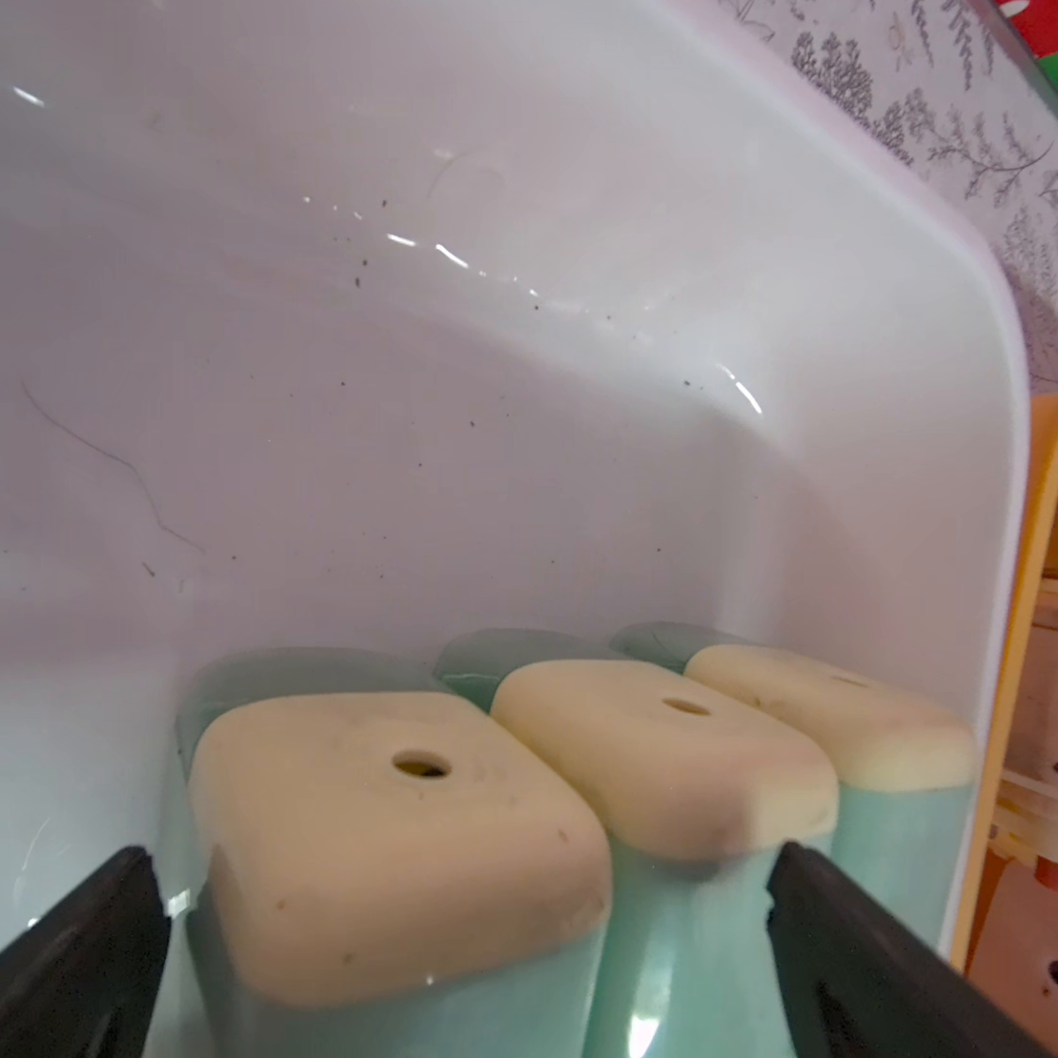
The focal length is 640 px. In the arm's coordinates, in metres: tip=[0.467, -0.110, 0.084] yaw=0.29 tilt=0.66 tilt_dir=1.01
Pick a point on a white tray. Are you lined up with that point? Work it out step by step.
White tray: at (50, 408)
Spot straight below the gripper: (474, 867)
Error right in the image ≈ -0.055 m
Error up in the image ≈ 0.067 m
Image right, in the arm's axes = (cos(yaw), sin(yaw)) = (cos(0.29), sin(0.29)) = (0.958, 0.286)
Image up, in the arm's axes = (-sin(yaw), cos(yaw)) = (-0.286, 0.958)
Move = error right * image right + error up * image up = -0.055 * (0.958, 0.286) + 0.067 * (-0.286, 0.958) = (-0.072, 0.048) m
New position = tip + move = (0.467, -0.110) + (-0.072, 0.048) = (0.395, -0.062) m
Length of the move = sqrt((-0.072)^2 + 0.048^2) = 0.087 m
Lined up (within 0.02 m)? 0.087 >= 0.02, so no
